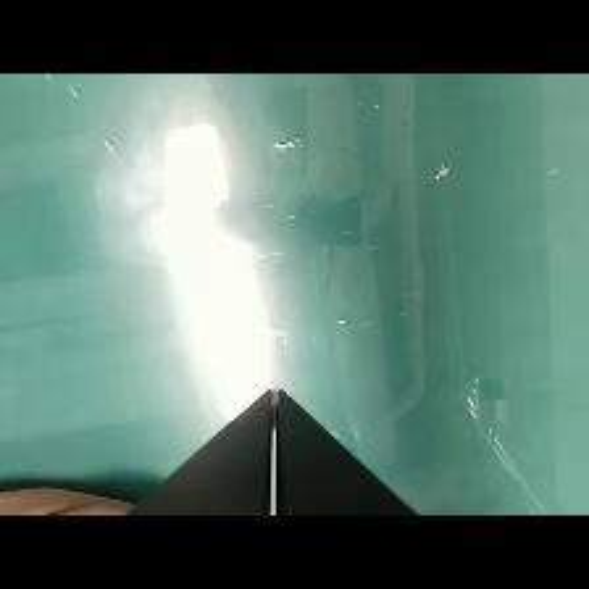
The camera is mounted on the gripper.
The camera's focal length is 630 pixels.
Input: Could you tell me how far apart pixel [382, 240] and pixel [106, 98] really are? Round it.
Output: The vector from pixel [382, 240] to pixel [106, 98] has a length of 16 centimeters.
Input: Report the depth value at pixel [566, 498]. Round it.
Output: From the viewpoint of this photo, pixel [566, 498] is 37 centimeters away.
Input: Give me the depth of pixel [240, 348]. Round it.
Output: Pixel [240, 348] lies at roughly 35 centimeters from the camera.
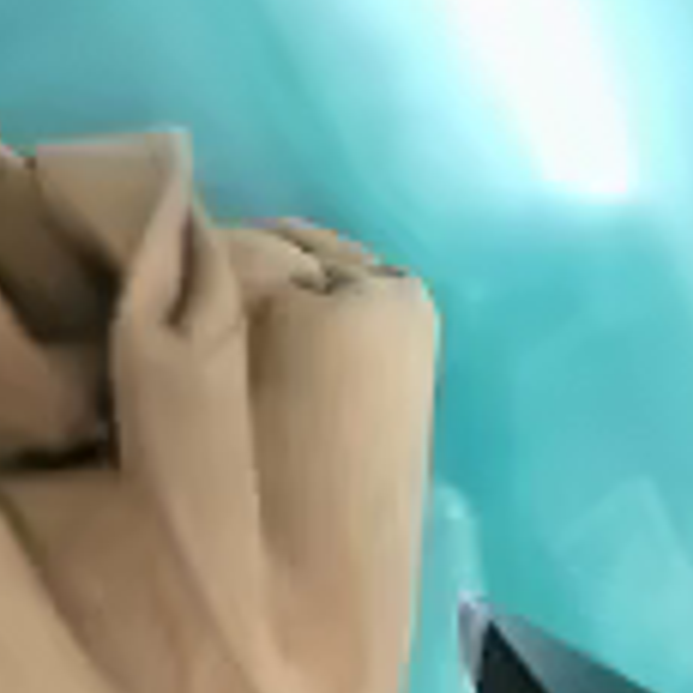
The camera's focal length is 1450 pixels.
Input: Could you tell me how far apart pixel [15, 75] and pixel [129, 117] really are? Round it.
Output: The vector from pixel [15, 75] to pixel [129, 117] has a length of 3 centimeters.
Input: Report the depth value at pixel [15, 75]. Round it.
Output: From the viewpoint of this photo, pixel [15, 75] is 30 centimeters away.
Input: Give me the depth of pixel [111, 123]. Round it.
Output: Pixel [111, 123] lies at roughly 31 centimeters from the camera.
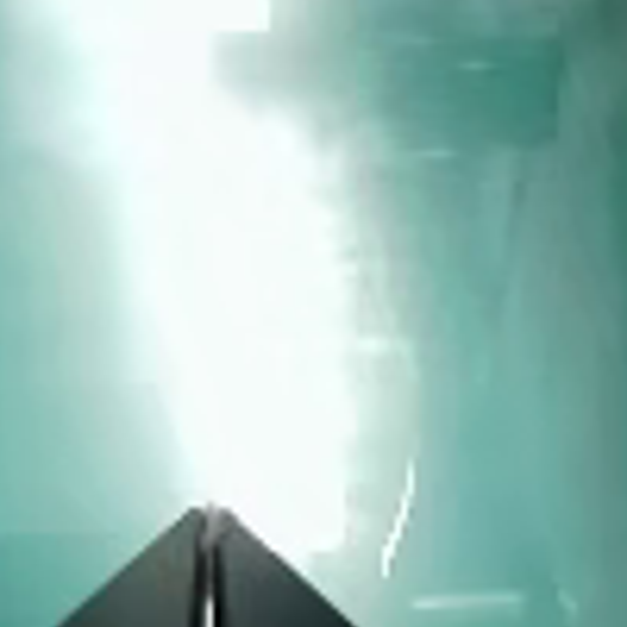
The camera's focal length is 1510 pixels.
Input: Could you tell me how far apart pixel [598, 279] and pixel [84, 153] really are? Round it.
Output: The vector from pixel [598, 279] to pixel [84, 153] has a length of 12 centimeters.
Input: Report the depth value at pixel [260, 59]. Round it.
Output: From the viewpoint of this photo, pixel [260, 59] is 33 centimeters away.
Input: Give me the depth of pixel [72, 542]. Round it.
Output: Pixel [72, 542] lies at roughly 37 centimeters from the camera.
